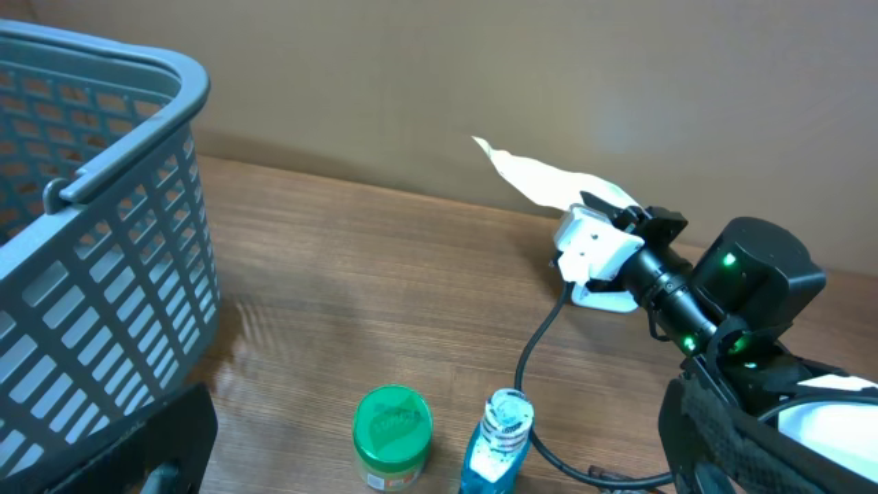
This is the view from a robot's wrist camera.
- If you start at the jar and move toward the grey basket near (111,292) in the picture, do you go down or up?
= up
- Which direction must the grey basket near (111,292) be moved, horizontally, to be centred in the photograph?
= right
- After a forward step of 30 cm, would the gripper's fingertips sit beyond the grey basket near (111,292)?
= Yes.
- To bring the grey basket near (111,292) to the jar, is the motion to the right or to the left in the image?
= right
